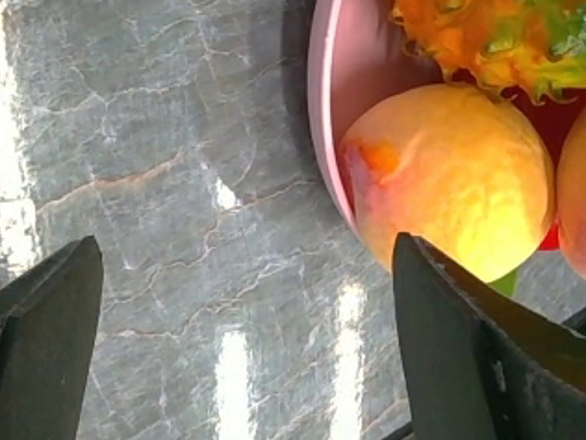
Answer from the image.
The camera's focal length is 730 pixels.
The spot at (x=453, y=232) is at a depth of 249 millimetres.
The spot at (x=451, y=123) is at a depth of 249 millimetres.
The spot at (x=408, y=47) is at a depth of 277 millimetres.
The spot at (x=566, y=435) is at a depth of 72 millimetres.
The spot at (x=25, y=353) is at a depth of 99 millimetres.
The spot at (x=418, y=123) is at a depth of 251 millimetres.
